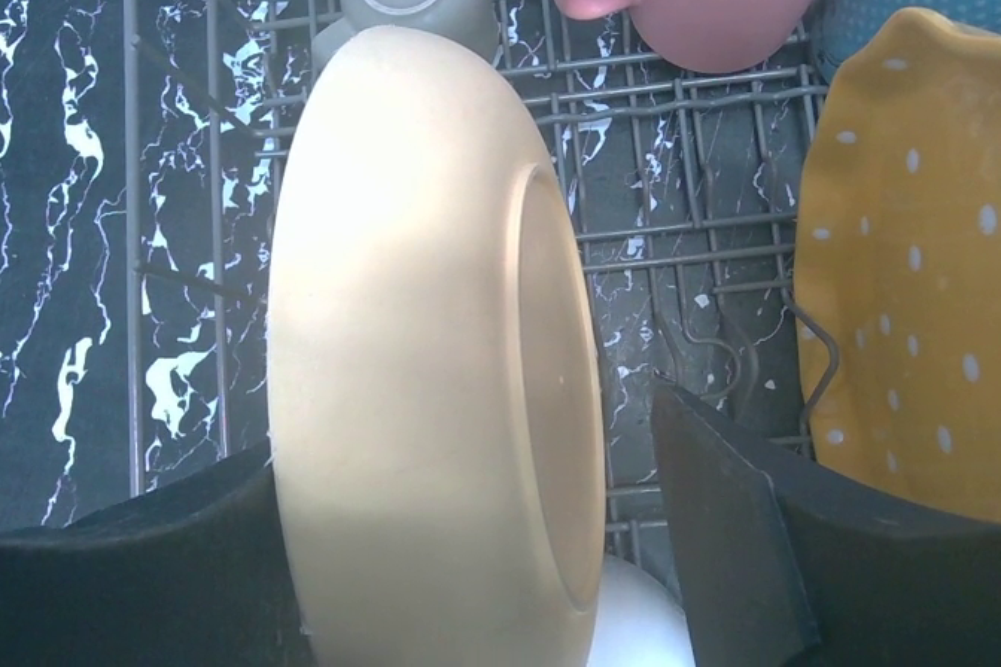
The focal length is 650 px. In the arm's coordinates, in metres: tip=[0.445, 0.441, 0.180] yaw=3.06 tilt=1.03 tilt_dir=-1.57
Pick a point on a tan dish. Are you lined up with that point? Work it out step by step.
Tan dish: at (435, 380)
Spot straight below the gripper: (514, 398)
Error right in the image ~ -0.003 m
Error up in the image ~ 0.001 m
Image right, in the arm's axes = (cos(yaw), sin(yaw)) = (cos(3.06), sin(3.06)) = (-0.997, 0.082)
Image up, in the arm's axes = (-sin(yaw), cos(yaw)) = (-0.082, -0.997)
Move = error right * image right + error up * image up = -0.003 * (-0.997, 0.082) + 0.001 * (-0.082, -0.997) = (0.003, -0.001) m
Goal = tip + move = (0.445, 0.441) + (0.003, -0.001) = (0.448, 0.440) m
Length of the move = sqrt(0.003**2 + (-0.001)**2) = 0.003 m
Lined up (within 0.02 m)? 0.003 < 0.02, so yes
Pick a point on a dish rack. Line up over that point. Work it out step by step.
Dish rack: at (677, 145)
Spot straight below the gripper: (514, 398)
Error right in the image ~ 0.059 m
Error up in the image ~ 0.122 m
Image right, in the arm's axes = (cos(yaw), sin(yaw)) = (cos(3.06), sin(3.06)) = (-0.997, 0.082)
Image up, in the arm's axes = (-sin(yaw), cos(yaw)) = (-0.082, -0.997)
Move = error right * image right + error up * image up = 0.059 * (-0.997, 0.082) + 0.122 * (-0.082, -0.997) = (-0.069, -0.117) m
Goal = tip + move = (0.445, 0.441) + (-0.069, -0.117) = (0.376, 0.324) m
Length of the move = sqrt((-0.069)**2 + (-0.117)**2) = 0.136 m
Already lined up (within 0.02 m)? 0.136 >= 0.02, so no
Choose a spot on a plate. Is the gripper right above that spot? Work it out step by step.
Plate: at (974, 268)
Spot straight below the gripper: (514, 398)
Error right in the image ~ 0.117 m
Error up in the image ~ 0.033 m
Image right, in the arm's axes = (cos(yaw), sin(yaw)) = (cos(3.06), sin(3.06)) = (-0.997, 0.082)
Image up, in the arm's axes = (-sin(yaw), cos(yaw)) = (-0.082, -0.997)
Move = error right * image right + error up * image up = 0.117 * (-0.997, 0.082) + 0.033 * (-0.082, -0.997) = (-0.119, -0.023) m
Goal = tip + move = (0.445, 0.441) + (-0.119, -0.023) = (0.326, 0.418) m
Length of the move = sqrt((-0.119)**2 + (-0.023)**2) = 0.121 m
Lined up (within 0.02 m)? 0.121 >= 0.02, so no
